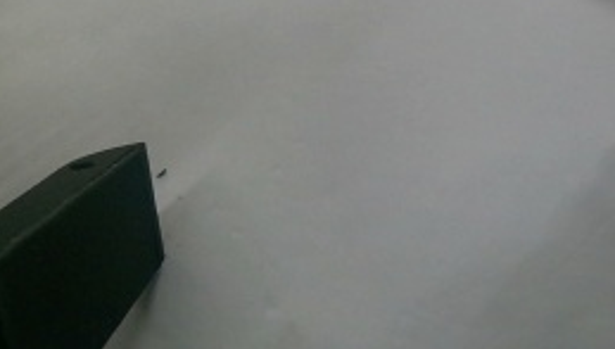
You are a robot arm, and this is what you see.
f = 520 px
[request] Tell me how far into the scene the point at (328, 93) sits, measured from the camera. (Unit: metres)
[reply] The point at (328, 93) sits about 0.11 metres away.
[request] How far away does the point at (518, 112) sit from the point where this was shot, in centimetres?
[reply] Around 11 centimetres.
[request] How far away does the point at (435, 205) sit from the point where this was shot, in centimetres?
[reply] That's 10 centimetres.
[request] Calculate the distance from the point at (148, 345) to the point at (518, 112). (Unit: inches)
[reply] I'd say 3 inches.
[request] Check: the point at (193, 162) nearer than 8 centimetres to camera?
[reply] nope
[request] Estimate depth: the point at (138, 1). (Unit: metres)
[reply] 0.13 metres or so.
